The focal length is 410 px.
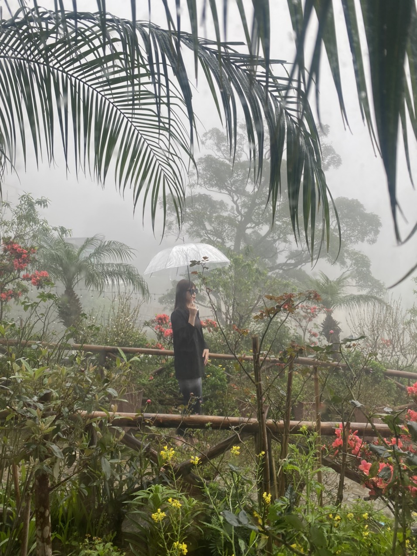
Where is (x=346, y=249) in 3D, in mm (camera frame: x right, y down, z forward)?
(2056, -431, 6074)

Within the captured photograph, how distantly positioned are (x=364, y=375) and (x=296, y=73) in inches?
154

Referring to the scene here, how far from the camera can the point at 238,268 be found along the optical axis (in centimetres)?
548

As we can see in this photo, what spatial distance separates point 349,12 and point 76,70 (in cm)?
131

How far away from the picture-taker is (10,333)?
3.40 m

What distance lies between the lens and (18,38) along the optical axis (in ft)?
4.20

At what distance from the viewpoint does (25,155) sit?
1478mm

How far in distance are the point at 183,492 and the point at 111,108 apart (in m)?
1.32

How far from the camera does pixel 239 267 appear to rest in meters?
5.48

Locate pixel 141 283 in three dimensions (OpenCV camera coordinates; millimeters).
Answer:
(-1014, 83, 6238)

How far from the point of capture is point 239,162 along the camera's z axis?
22.3ft

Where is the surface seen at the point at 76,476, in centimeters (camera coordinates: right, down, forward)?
(-47, 70, 145)

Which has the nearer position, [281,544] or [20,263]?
[281,544]

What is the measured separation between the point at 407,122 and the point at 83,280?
614 cm

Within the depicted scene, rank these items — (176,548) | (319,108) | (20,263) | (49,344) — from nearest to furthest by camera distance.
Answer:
(319,108) < (176,548) < (49,344) < (20,263)

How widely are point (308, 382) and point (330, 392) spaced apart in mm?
3121

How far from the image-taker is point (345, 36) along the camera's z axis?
0.51 m

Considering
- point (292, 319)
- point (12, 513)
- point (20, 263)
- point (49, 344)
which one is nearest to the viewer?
point (12, 513)

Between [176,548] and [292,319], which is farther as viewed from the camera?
[292,319]

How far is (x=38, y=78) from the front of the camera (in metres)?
1.41

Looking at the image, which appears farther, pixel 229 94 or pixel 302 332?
pixel 302 332

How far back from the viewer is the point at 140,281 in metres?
6.26

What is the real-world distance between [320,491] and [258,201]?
5446mm
